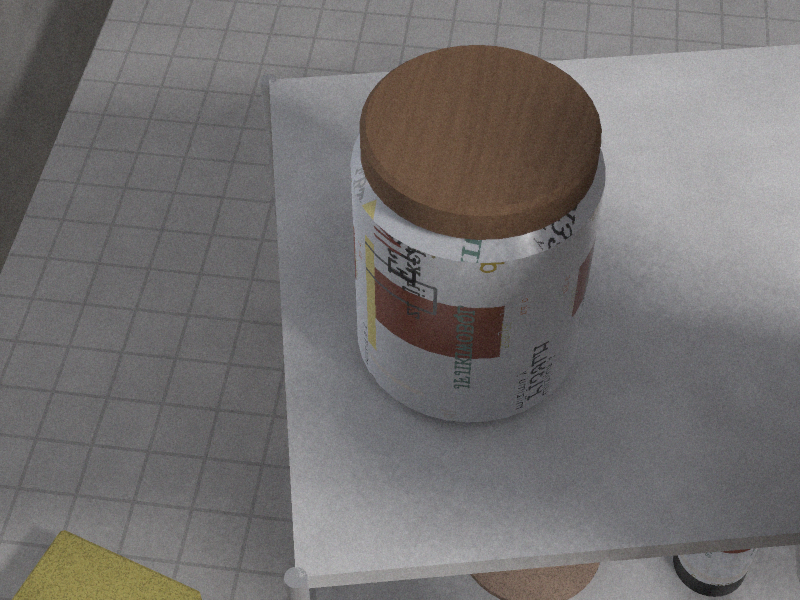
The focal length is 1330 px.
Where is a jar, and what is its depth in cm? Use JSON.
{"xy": [474, 229], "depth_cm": 41.1}
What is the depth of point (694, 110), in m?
0.601
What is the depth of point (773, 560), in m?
0.810
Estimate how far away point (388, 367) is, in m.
0.485
